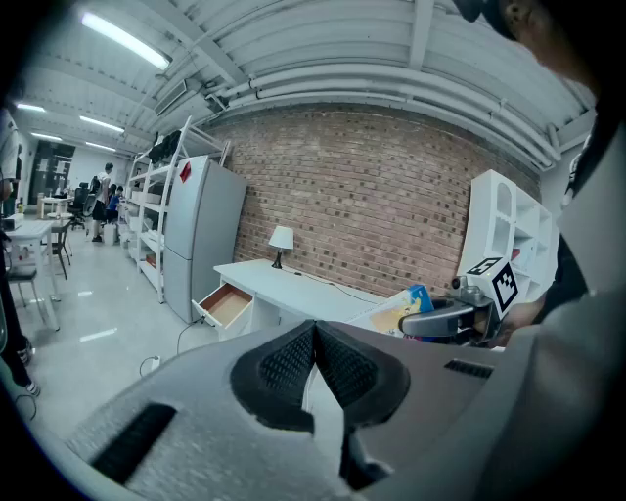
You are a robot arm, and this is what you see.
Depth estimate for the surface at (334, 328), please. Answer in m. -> 0.09 metres
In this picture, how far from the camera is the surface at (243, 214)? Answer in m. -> 1.54 metres
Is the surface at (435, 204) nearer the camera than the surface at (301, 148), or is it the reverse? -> the surface at (435, 204)
